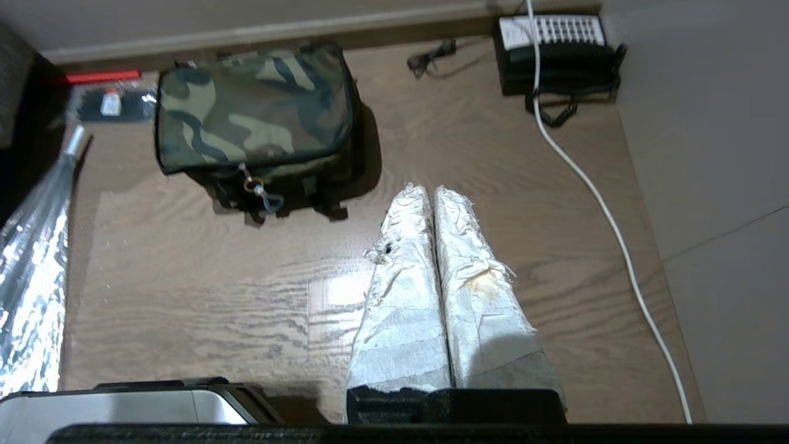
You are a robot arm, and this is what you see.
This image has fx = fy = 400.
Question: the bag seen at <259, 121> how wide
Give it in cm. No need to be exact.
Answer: 31

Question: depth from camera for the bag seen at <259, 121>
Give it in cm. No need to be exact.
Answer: 61

